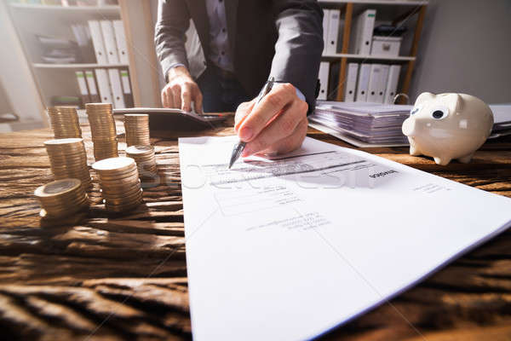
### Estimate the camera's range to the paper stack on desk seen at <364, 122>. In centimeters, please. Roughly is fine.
The camera is 55 cm from the paper stack on desk seen at <364, 122>.

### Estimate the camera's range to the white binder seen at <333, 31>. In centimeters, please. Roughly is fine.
The camera is 153 cm from the white binder seen at <333, 31>.

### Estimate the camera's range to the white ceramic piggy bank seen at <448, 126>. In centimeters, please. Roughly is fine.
The camera is 39 cm from the white ceramic piggy bank seen at <448, 126>.

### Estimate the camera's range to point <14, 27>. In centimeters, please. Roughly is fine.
The camera is 154 cm from point <14, 27>.

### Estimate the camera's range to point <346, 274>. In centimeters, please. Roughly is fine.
The camera is 20 cm from point <346, 274>.

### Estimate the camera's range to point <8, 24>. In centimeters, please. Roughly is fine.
The camera is 152 cm from point <8, 24>.

